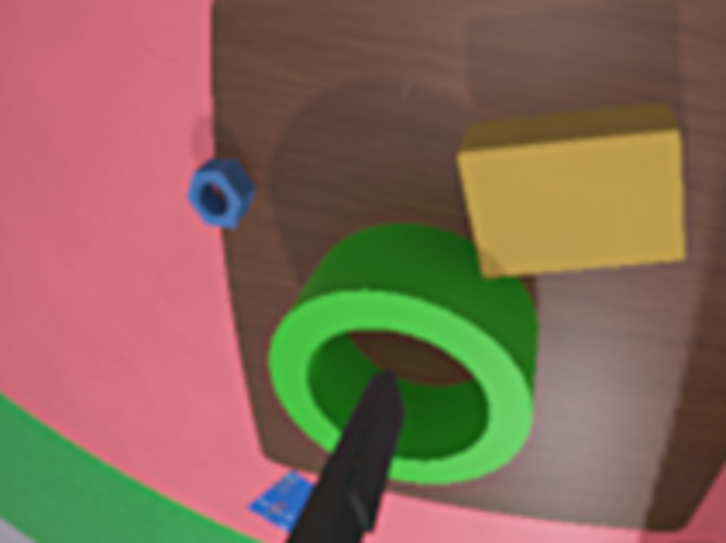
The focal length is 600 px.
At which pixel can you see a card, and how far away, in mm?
(283, 500), 407 mm

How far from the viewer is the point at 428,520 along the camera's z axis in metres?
0.372

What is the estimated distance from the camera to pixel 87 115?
10.85 inches

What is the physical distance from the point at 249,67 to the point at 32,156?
16.5 cm

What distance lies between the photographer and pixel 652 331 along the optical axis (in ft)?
0.777

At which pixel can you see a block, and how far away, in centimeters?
[576,190], 18.2 centimeters

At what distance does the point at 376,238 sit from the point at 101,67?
0.156 meters

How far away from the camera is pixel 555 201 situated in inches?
7.33

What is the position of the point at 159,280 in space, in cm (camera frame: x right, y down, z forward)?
(-11.2, 0.7, 31.8)

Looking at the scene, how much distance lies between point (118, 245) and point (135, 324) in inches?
2.16

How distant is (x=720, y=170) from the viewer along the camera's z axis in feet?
0.617

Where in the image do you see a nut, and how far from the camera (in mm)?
[215,201], 266 mm

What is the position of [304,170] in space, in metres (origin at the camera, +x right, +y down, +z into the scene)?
(-0.025, -0.041, 0.247)

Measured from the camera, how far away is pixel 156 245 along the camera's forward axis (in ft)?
1.000

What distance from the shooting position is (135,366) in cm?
37.3

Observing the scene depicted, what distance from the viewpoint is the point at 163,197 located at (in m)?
0.285
